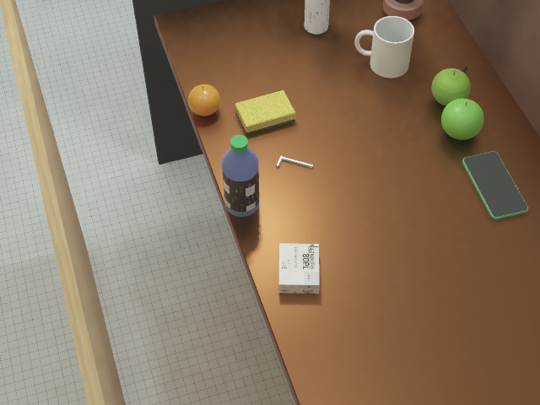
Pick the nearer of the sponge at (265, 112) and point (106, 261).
the sponge at (265, 112)
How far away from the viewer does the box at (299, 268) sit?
1.59 metres
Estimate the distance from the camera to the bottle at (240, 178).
1.60 metres
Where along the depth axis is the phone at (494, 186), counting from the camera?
1.72 metres
